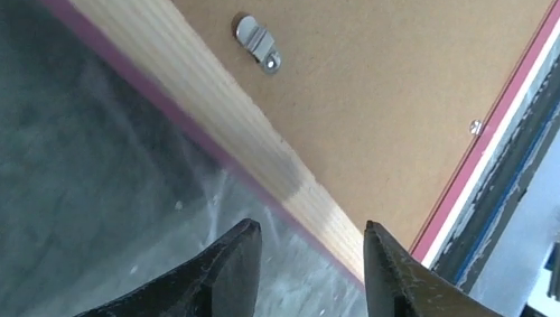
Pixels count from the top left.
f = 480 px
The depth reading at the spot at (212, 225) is 16.6 cm.
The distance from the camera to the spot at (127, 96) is 12.7 cm.
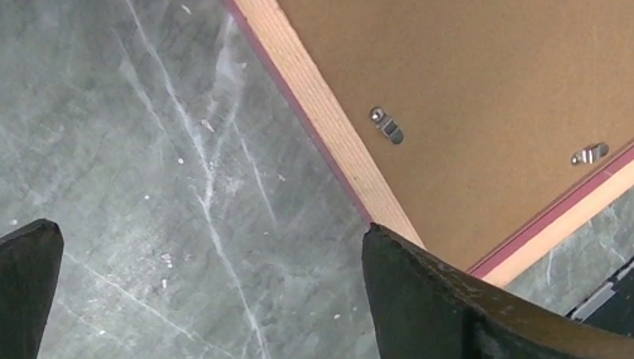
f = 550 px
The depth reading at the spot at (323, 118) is 24.5 cm.
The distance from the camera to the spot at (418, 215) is 29.1 cm.
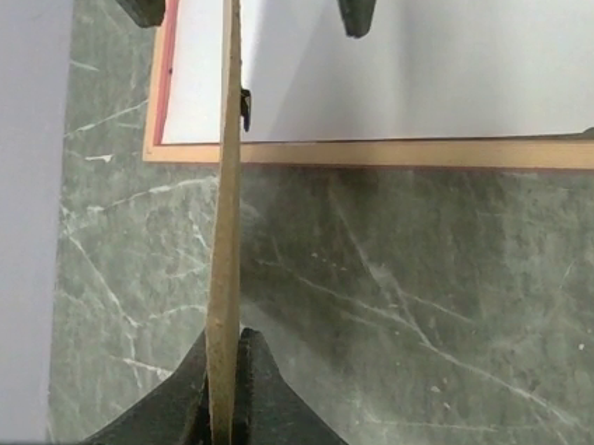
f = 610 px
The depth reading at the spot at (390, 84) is 47.6 cm.
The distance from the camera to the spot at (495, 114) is 42.5 cm.
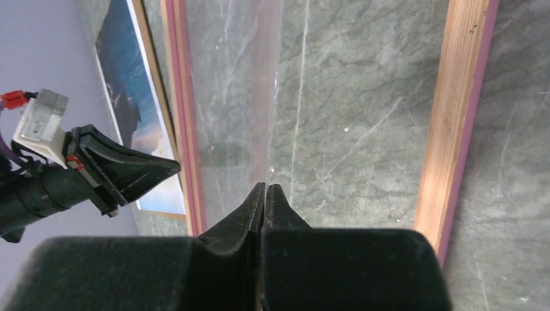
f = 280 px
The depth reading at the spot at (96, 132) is 33.6 cm.
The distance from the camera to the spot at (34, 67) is 65.8 cm.
